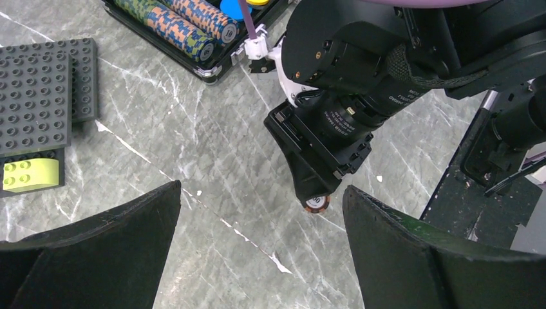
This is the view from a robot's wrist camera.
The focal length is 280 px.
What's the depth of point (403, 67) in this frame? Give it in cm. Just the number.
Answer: 17.8
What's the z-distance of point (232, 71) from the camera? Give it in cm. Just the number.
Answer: 41.4
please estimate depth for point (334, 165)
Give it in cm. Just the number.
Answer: 26.6
